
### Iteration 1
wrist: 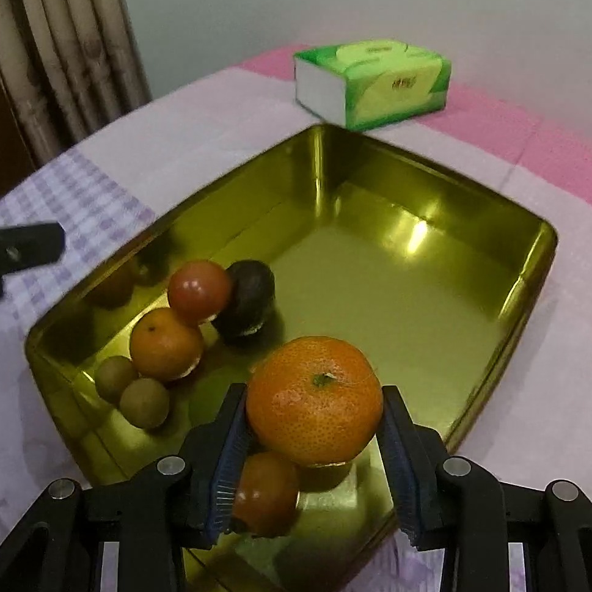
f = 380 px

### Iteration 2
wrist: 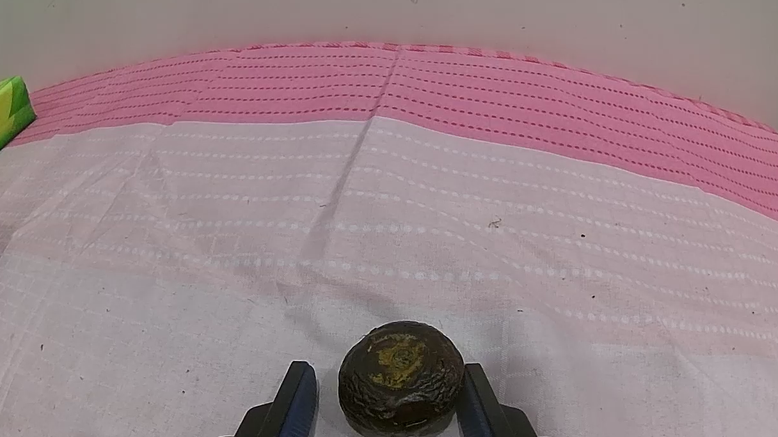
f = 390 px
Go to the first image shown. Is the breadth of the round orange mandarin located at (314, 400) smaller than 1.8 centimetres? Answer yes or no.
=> No.
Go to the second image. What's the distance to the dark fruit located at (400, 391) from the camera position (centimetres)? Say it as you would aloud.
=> Ten centimetres.
